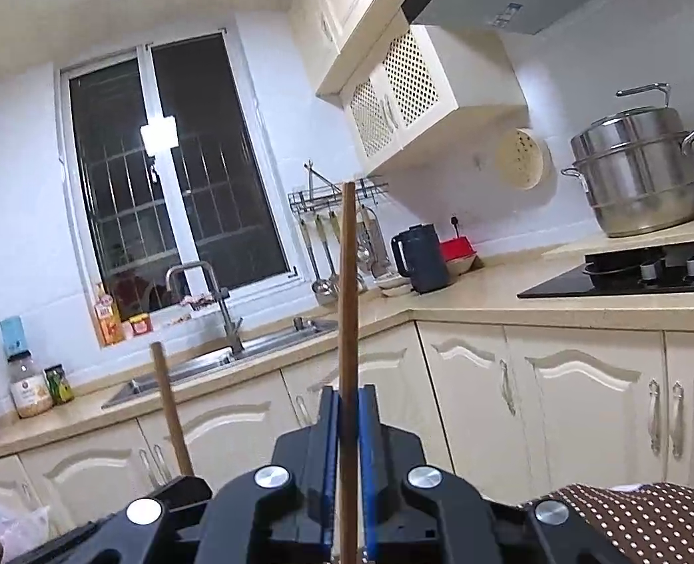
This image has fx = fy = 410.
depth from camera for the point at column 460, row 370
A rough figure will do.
Looking through the camera, the point at column 460, row 370 is about 1.1 m away.

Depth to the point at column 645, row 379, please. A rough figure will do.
From where the picture was taken, the point at column 645, row 379 is about 0.5 m away.

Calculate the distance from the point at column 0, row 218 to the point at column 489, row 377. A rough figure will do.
The 3D distance between the point at column 0, row 218 and the point at column 489, row 377 comes to 1.9 m.

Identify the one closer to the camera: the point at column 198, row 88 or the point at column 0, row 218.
The point at column 198, row 88 and the point at column 0, row 218 differ in depth, and the closer of them is the point at column 0, row 218.

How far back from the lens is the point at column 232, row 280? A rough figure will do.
In this image, the depth of the point at column 232, row 280 is roughly 1.7 m.

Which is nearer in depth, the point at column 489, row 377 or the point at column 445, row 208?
Between the point at column 489, row 377 and the point at column 445, row 208, the one more in the foreground is the point at column 489, row 377.

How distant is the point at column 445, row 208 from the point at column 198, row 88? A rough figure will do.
The 3D distance between the point at column 198, row 88 and the point at column 445, row 208 comes to 1.3 m.

